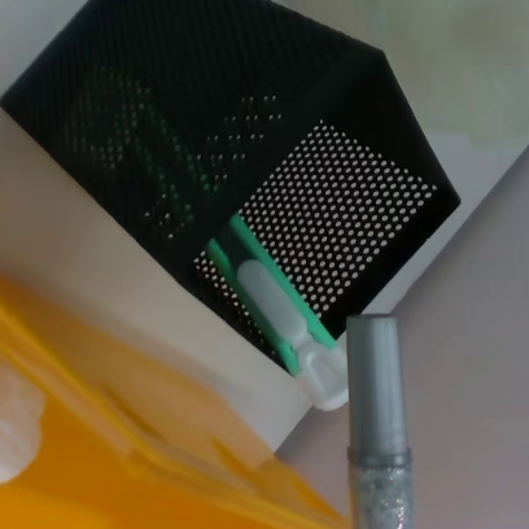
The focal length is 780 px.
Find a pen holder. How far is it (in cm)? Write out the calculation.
Position in the image: (189, 167)
Edges: (142, 245), (337, 32)
Apparent span = sqrt((337 - 142)**2 + (245 - 32)**2) = 289 px
Real span ~ 7.0 cm
Depth = focal length * real span / apparent span = 780 * 7.0 / 289 = 18.9 cm
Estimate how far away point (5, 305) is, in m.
0.209
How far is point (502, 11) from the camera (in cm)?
34.6
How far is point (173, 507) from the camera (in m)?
0.390
